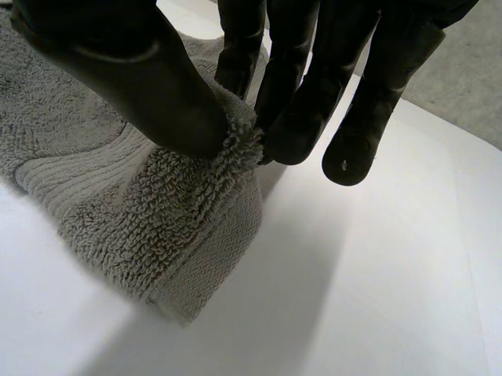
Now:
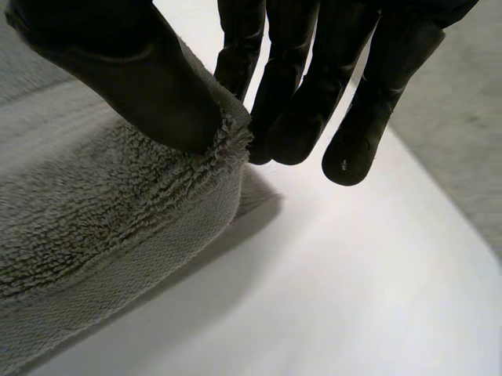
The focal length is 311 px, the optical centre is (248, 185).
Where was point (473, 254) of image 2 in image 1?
[475, 147]
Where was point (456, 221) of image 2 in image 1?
[448, 127]
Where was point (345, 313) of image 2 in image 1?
[405, 205]
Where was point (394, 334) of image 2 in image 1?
[451, 212]
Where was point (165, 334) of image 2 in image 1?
[276, 252]
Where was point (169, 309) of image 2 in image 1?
[269, 234]
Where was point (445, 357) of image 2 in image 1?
[499, 222]
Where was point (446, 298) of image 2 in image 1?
[474, 180]
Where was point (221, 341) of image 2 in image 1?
[323, 246]
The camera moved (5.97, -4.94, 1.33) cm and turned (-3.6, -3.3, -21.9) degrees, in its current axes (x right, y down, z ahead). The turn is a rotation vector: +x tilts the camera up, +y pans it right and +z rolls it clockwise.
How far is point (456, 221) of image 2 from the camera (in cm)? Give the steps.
In image 1: (448, 127)
Lens distortion: small
Corrected for the turn = (448, 127) rotated by (3.6, 3.3, 21.9) degrees = (487, 191)
Disparity in x = 487 - 456 = 31 px
Pixels from centre = 487 - 248 = 239 px
Depth = (focal length · move right - pixels from centre · move ahead) / disparity = (311 · 5.97 - 239 · 1.33) / 31 = (1856.67 - 317.87) / 31 = 1538.8 / 31 = 49.6 cm
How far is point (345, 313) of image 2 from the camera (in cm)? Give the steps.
In image 1: (405, 205)
Lens distortion: small
Corrected for the turn = (405, 205) rotated by (3.6, 3.3, 21.9) degrees = (411, 248)
Disparity in x = 411 - 345 = 66 px
Pixels from centre = 411 - 248 = 163 px
Depth = (focal length · move right - pixels from centre · move ahead) / disparity = (311 · 5.97 - 163 · 1.33) / 66 = (1856.67 - 216.79) / 66 = 1639.88 / 66 = 24.8 cm
